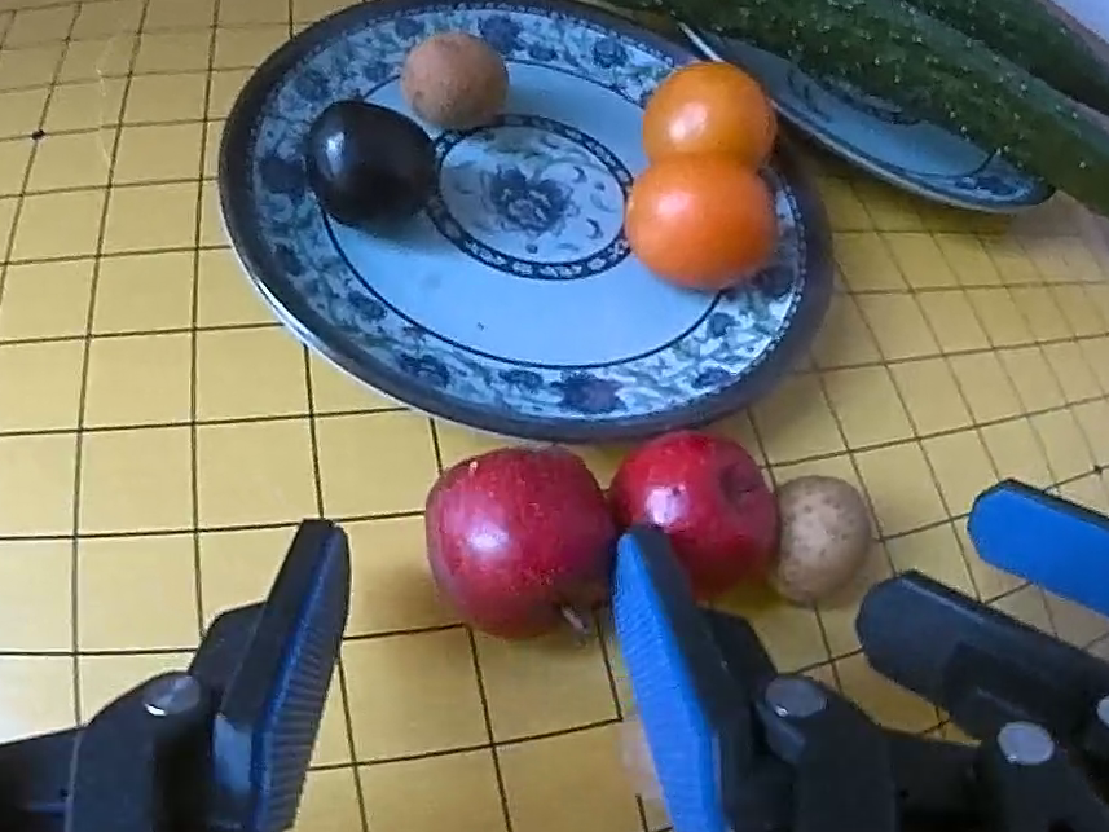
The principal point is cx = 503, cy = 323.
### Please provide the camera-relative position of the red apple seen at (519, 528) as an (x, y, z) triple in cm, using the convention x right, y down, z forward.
(0.6, 2.8, 11.6)

